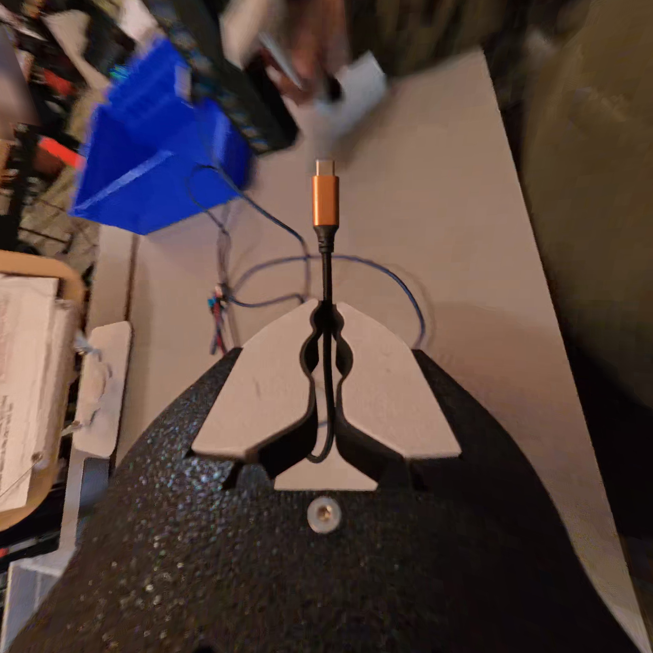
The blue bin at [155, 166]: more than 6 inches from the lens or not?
yes

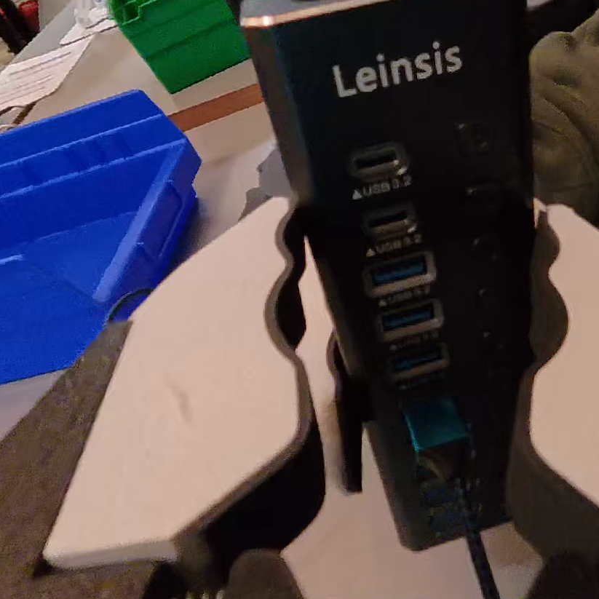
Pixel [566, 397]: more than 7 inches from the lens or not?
no

